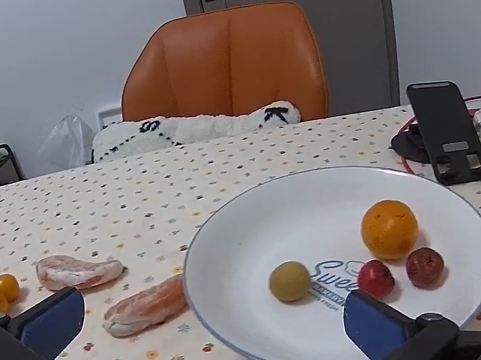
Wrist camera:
Before I do anything, I need to know how wide the yellow-green round fruit at (289,280) is.
Options: 0.052 m | 0.027 m
0.027 m
Estimate the distance that separates the red fruit at (374,278) and the yellow-green round fruit at (289,280).
Options: 0.080 m | 0.117 m | 0.055 m
0.055 m
How far back from the lens is the white plate?
Options: 0.330 m | 0.155 m
0.330 m
